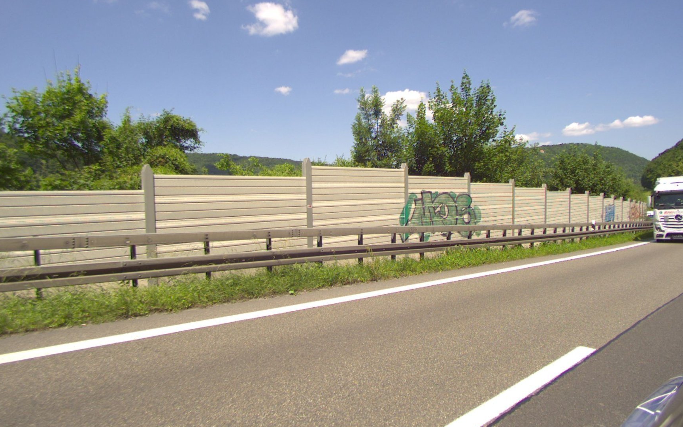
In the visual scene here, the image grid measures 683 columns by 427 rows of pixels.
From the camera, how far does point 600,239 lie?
21.3 m

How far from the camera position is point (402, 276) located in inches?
379

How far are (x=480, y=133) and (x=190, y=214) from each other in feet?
47.4

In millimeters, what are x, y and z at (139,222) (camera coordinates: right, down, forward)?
(-4075, 170, 7826)

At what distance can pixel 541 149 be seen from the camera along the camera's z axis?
27743mm

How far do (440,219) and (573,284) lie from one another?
629cm

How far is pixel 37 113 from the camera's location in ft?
41.5

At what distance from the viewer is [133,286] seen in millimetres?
7744

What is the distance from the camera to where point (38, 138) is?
40.5 feet

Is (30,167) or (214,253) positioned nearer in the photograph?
(214,253)

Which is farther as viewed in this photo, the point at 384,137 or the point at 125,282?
the point at 384,137

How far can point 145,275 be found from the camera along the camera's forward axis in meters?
6.36

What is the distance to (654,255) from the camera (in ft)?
49.3

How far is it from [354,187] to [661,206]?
2300 cm

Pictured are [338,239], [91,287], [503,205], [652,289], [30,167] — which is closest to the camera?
[91,287]

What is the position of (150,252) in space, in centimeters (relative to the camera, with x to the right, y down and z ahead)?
(-388, 76, 791)

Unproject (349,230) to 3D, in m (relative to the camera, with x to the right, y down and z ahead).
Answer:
(0.19, 0.40, 9.57)

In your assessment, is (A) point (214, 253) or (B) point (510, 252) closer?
(A) point (214, 253)

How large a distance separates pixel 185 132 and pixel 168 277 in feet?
31.0

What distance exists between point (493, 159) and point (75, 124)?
53.8ft

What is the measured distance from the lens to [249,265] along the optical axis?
7.58 meters

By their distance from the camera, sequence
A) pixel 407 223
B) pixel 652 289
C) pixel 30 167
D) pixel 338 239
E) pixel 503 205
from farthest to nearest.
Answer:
pixel 503 205, pixel 30 167, pixel 407 223, pixel 338 239, pixel 652 289

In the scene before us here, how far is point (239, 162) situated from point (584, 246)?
16.2m
